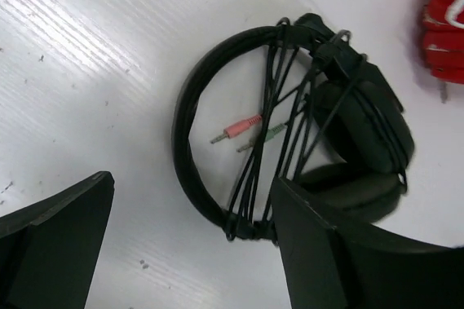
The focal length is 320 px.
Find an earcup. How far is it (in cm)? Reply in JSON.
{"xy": [367, 195], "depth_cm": 22.5}
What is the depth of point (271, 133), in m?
0.271
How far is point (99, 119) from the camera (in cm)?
23.2
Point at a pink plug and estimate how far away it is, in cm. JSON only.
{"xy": [241, 125], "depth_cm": 26.0}
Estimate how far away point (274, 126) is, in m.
0.274
